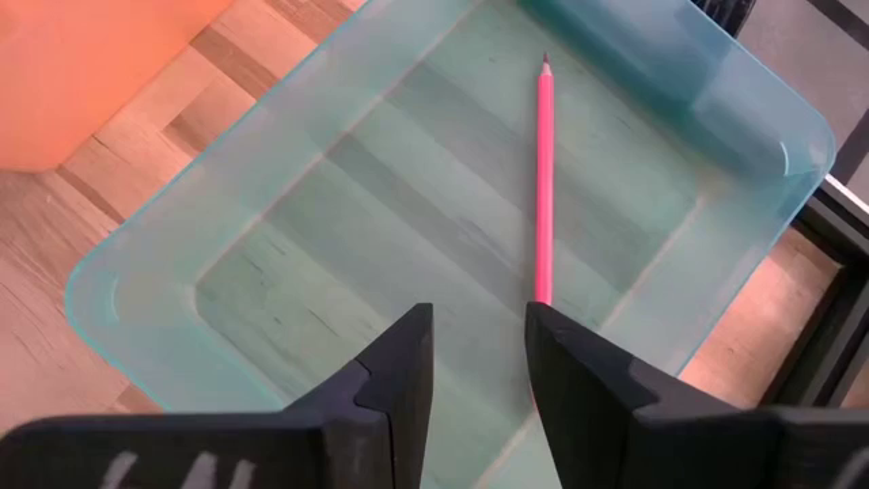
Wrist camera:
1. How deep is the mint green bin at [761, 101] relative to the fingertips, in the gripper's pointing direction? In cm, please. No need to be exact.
12 cm.
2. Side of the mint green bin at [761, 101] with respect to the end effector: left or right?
Right.
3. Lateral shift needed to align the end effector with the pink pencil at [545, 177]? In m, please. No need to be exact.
Right 0.04 m.
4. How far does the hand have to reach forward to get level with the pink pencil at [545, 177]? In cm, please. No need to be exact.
14 cm.
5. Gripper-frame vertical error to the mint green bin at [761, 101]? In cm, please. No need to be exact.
Up 5 cm.
